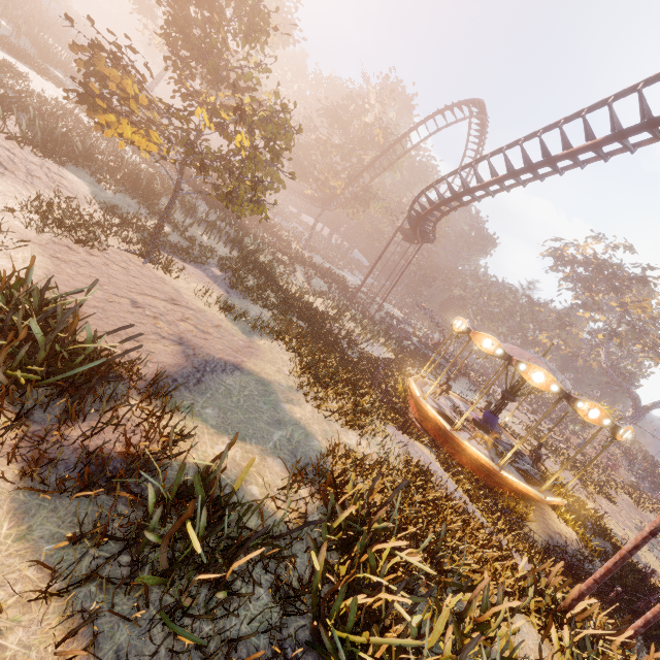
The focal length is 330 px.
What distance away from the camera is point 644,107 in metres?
11.2

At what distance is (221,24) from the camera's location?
7480mm

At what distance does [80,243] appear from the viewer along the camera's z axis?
8.80 m

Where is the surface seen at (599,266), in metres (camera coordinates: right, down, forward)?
(37.08, -8.72, 45.38)

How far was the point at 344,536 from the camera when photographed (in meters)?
4.79

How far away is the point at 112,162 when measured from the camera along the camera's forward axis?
15.4m

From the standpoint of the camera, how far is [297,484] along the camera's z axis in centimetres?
560

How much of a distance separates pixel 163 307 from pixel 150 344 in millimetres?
1998

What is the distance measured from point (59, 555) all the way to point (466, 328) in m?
13.6

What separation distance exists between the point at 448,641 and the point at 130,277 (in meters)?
9.81

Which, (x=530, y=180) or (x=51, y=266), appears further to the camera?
(x=530, y=180)

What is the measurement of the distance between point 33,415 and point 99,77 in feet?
26.5

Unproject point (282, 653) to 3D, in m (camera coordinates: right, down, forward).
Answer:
(-0.45, 3.04, 3.10)

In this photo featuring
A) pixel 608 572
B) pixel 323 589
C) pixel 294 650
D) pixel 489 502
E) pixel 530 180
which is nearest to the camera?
pixel 294 650

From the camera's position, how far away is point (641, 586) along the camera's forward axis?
12.8 meters

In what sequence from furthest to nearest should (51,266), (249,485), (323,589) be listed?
(51,266) → (249,485) → (323,589)

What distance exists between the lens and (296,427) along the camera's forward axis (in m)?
7.14

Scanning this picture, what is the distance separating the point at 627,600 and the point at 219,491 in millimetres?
14182

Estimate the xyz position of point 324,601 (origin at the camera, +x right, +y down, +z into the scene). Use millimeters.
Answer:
(-65, 3118, 3787)

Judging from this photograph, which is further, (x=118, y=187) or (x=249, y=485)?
(x=118, y=187)

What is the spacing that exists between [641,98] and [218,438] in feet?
54.6

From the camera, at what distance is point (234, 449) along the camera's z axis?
5.55 meters

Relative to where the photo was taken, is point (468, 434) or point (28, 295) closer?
point (28, 295)
